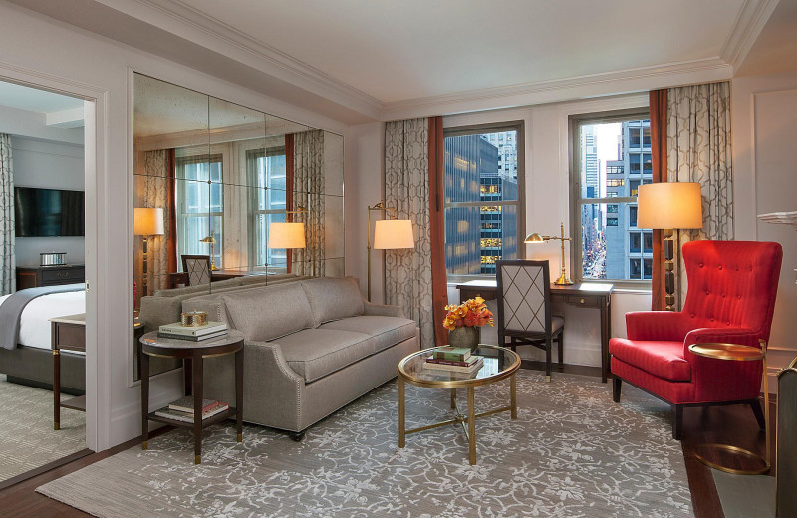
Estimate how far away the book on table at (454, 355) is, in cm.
306.8
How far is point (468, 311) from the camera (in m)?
3.283
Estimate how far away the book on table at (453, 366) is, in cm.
305.2
